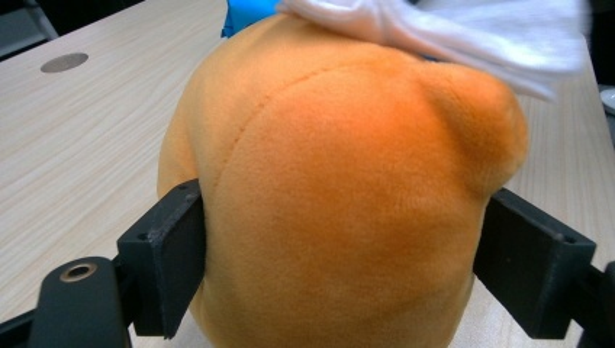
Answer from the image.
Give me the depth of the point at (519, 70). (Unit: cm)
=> Depth: 8.0 cm.
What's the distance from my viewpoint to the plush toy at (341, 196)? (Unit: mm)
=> I'd estimate 59 mm.
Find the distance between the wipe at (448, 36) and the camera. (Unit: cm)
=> Roughly 7.7 cm from the viewpoint.
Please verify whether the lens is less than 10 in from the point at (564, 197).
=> yes
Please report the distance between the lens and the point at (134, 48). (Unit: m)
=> Looks like 0.373 m.
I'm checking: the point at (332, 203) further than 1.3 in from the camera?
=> yes
